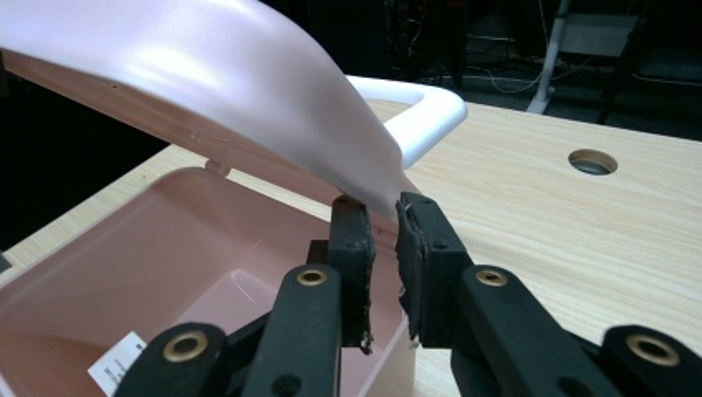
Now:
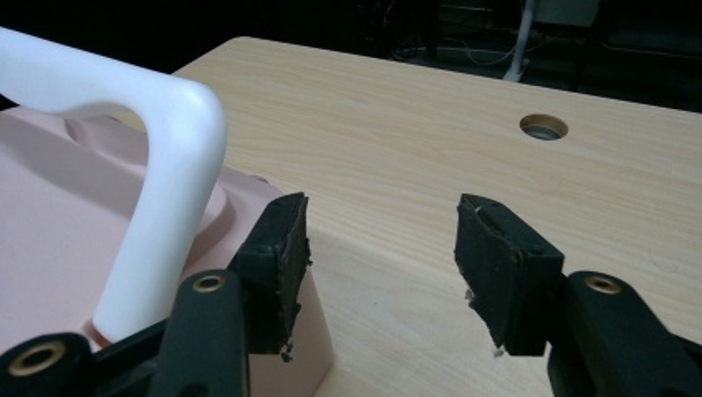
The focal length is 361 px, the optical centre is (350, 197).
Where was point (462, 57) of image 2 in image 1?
[487, 85]
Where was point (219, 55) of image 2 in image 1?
hidden
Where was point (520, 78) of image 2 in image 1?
[547, 106]
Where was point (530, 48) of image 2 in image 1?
[556, 77]
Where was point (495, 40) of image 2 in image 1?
[519, 68]
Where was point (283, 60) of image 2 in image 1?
hidden
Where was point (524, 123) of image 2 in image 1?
[571, 158]
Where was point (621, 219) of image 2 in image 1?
[681, 253]
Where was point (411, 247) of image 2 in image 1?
hidden
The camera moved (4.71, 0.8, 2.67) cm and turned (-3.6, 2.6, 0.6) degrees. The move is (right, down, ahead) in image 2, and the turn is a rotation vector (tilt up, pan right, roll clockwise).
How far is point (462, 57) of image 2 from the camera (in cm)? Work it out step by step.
Match in image 1: (487, 85)
Lens distortion: small
Corrected for the turn = (487, 85) rotated by (3.6, -2.6, -0.6) degrees = (470, 60)
Disparity in x = 470 - 462 = 8 px, too small to triangulate
Depth ≈ 176.6 cm
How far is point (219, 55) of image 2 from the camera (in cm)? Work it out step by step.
Match in image 1: hidden, so can't triangulate
Depth ≈ 61.1 cm
